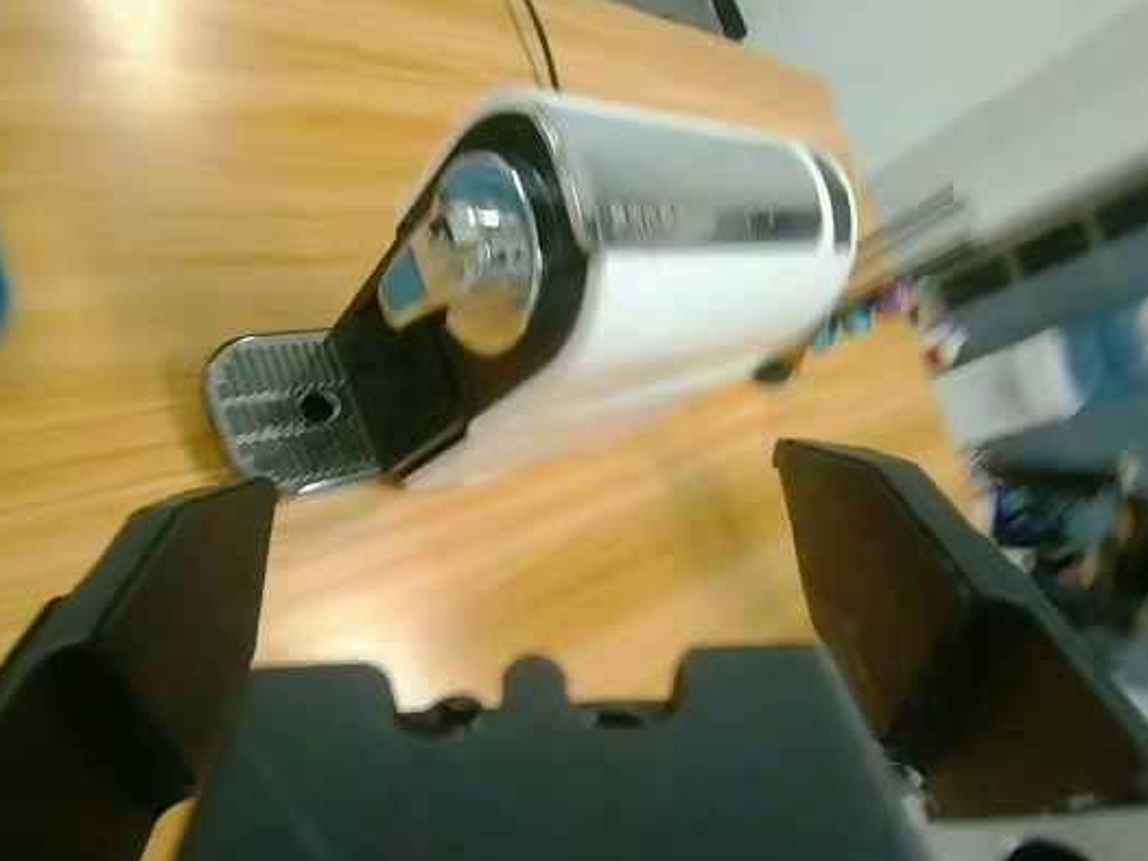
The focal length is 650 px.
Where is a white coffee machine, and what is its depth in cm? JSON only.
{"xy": [598, 261], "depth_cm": 20.8}
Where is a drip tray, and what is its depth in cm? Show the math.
Location: (283, 407)
Endpoints: (254, 334), (314, 489)
Span in pixels = √((314 - 254)² + (489 - 334)²) = 166 px
Real span ≈ 8.4 cm
Depth = focal length · real span / span in pixels = 650 · 8.4 / 166 = 32.9 cm
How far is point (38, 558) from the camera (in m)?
0.279
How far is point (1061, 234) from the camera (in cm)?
161.5
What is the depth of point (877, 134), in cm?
171.7
